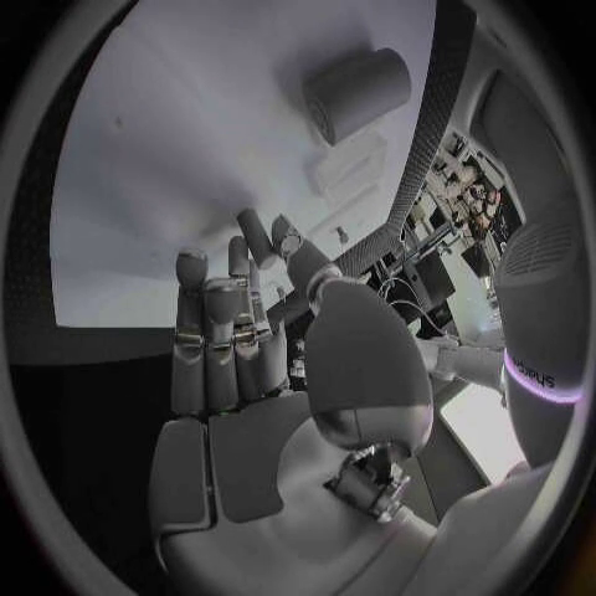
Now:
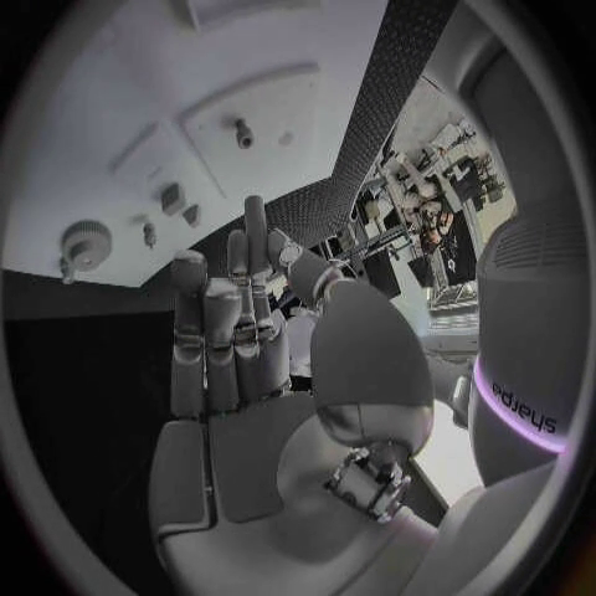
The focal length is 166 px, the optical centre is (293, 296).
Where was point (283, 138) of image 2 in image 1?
[358, 218]
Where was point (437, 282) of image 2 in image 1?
[493, 268]
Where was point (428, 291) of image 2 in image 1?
[486, 280]
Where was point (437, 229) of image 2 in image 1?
[484, 212]
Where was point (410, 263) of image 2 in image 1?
[463, 255]
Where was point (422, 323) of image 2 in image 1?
[482, 317]
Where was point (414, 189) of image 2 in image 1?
[454, 177]
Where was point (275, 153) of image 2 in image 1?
[352, 227]
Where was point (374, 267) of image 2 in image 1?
[426, 269]
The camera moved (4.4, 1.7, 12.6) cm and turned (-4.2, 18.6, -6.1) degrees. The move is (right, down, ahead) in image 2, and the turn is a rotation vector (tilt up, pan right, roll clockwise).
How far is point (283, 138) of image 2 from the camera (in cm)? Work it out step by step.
In image 1: (358, 218)
Lens distortion: too large to triangulate
Depth ≈ 14.5 cm
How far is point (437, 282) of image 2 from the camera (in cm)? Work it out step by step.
In image 1: (493, 268)
Lens distortion: too large to triangulate
Depth ≈ 234.6 cm
